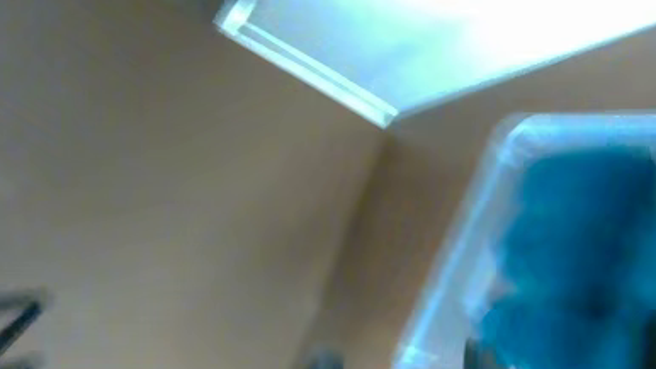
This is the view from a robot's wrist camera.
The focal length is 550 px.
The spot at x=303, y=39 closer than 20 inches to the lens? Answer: nope
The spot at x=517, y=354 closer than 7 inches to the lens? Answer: nope
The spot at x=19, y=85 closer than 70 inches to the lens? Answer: yep
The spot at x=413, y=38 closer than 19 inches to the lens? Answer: nope
